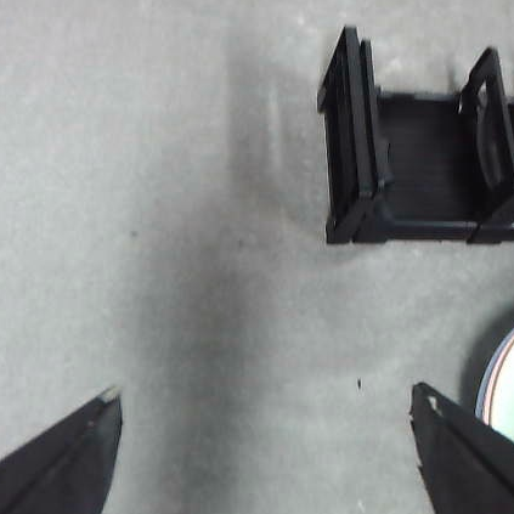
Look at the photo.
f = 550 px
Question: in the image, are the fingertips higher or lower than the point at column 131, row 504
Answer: Higher

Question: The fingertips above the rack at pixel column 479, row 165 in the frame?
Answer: No

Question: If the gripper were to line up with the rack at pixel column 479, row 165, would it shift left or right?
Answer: Right

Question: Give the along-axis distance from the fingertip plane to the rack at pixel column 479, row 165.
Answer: Roughly 11.8 inches

